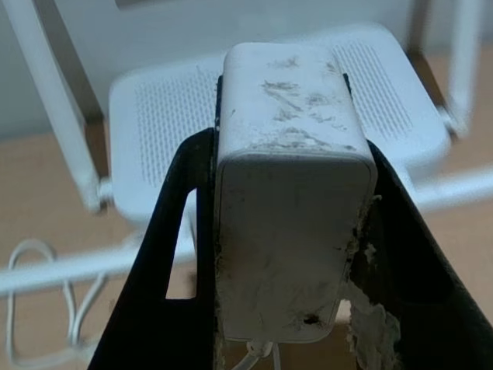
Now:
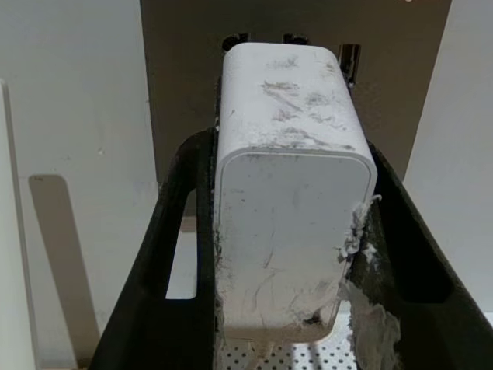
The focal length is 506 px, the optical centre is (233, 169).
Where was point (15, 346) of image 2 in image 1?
[52, 75]
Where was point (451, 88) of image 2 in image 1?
out of view
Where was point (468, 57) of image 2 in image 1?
out of view
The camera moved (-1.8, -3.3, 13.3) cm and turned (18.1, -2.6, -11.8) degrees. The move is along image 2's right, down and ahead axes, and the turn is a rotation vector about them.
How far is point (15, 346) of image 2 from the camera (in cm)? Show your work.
Match in image 1: (52, 75)
Lens distortion: small
Without the rotation = (52, 75) rotated by (-18.1, 2.6, 11.8) degrees = (87, 204)
Shift in y = 204 - 346 = -142 px
Pixels from centre = 204 - 169 = 35 px
Depth = (focal length × move down - pixels from centre × move ahead) / shift = (506 × (-3.3) - 35 × 13.3) / (-142) = (-1669.8 - 465.5) / (-142) = -2135.3 / (-142) = 15.0 cm
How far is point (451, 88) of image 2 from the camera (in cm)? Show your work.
Match in image 1: out of view, so can't triangulate
Depth by eye ≈ 16.5 cm
